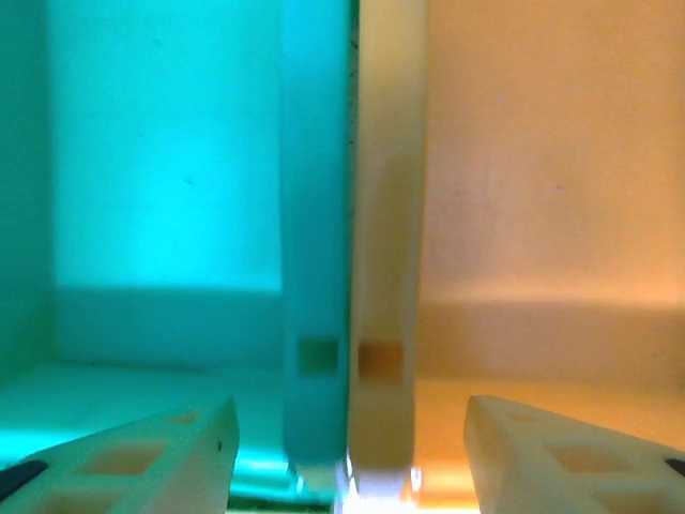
Q: What is the distance between pixel column 154, row 179 and pixel column 166, row 91, measured point to point? [centimeters] Reply in plain English.
A: That's roughly 2.9 centimeters.
Q: Compute the norm of the vector from pixel column 565, row 236 to pixel column 461, row 18. [centimeters] Reply in plain English.
A: About 7.6 centimeters, straight-line.
Q: At what distance from the camera does pixel column 166, row 91 appear? [centimeters] Reply in plain English.
A: Roughly 13.8 centimeters.
Q: Tell me how far into the scene pixel column 567, row 231 sits, measured from the camera. [centimeters] Reply in plain English.
A: Around 13.4 centimeters.
Q: So is pixel column 133, row 278 further from the camera than 30 centimeters, would you say? Yes or no?
A: No
Q: If I'm looking through this camera, how far away is pixel column 461, row 18? [centimeters] Reply in plain English.
A: Close to 13.1 centimeters.
